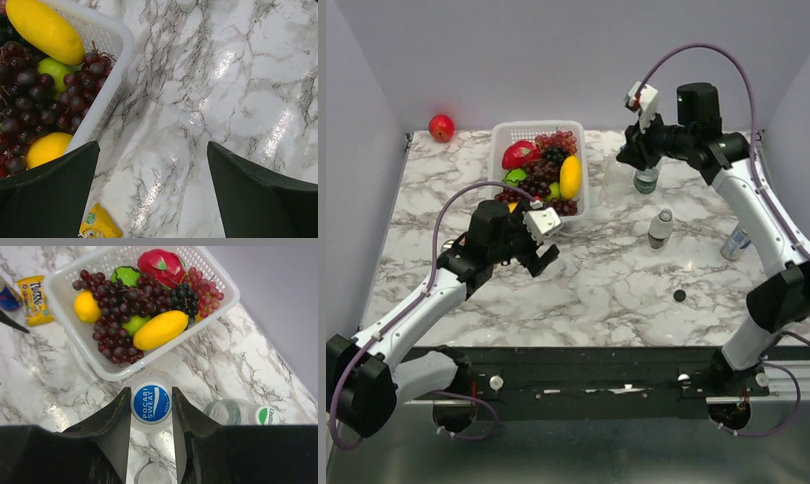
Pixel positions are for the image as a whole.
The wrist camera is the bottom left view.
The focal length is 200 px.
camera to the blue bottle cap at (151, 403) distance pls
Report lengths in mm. It's about 129 mm away.
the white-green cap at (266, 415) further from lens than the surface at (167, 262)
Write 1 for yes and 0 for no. 0
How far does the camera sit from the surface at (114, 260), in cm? About 44.0 cm from the camera.
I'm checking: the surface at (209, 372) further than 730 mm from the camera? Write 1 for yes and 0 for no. 0
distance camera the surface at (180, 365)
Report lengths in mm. I'd estimate 475 mm.
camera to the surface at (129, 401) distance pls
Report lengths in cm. Roughly 12.9 cm from the viewpoint.
